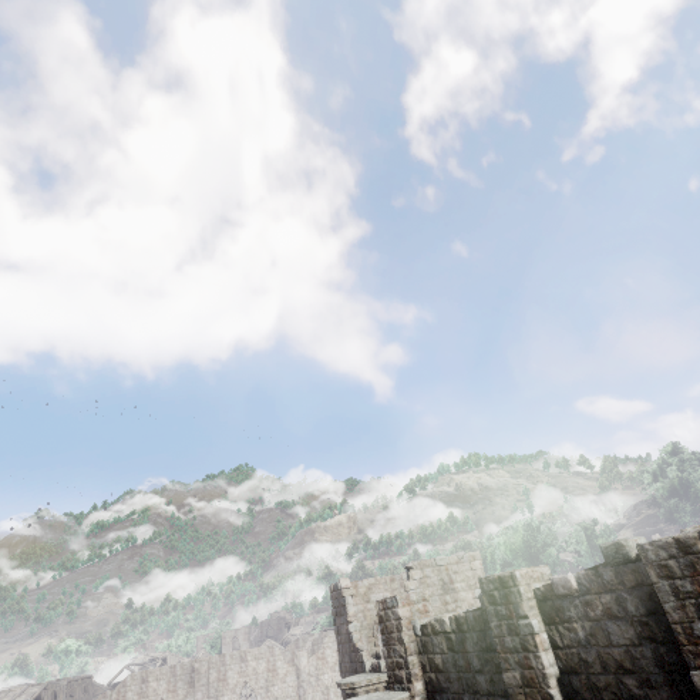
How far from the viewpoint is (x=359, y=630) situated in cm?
2119

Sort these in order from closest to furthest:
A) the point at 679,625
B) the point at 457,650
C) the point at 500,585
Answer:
the point at 679,625
the point at 500,585
the point at 457,650

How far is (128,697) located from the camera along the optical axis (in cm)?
4385

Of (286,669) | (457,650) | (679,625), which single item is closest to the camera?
(679,625)

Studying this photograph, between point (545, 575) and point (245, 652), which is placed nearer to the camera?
point (545, 575)

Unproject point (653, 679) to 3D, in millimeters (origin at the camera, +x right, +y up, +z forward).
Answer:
(5572, -6118, 7352)

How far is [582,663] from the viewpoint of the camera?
8.49 metres

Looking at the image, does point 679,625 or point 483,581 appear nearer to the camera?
point 679,625

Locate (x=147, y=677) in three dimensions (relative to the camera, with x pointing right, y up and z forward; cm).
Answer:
(-2009, -3357, 4455)

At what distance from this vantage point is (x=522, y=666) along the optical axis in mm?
9216

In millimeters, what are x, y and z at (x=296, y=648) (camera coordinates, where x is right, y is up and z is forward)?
(-6146, -36418, 51983)

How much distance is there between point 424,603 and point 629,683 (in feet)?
22.8

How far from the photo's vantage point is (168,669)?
146 ft

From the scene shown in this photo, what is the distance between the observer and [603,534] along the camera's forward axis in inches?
2292

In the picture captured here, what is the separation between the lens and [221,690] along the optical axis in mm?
42967

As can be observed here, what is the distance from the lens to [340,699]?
4091 cm

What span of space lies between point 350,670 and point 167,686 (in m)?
34.6

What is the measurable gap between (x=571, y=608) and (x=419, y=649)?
5.78 metres

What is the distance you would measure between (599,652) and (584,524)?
2500 inches

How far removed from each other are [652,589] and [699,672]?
1.39 meters

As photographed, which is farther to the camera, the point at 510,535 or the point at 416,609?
the point at 510,535

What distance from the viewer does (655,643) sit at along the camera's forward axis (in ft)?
24.5

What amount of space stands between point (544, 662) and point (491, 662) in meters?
2.01
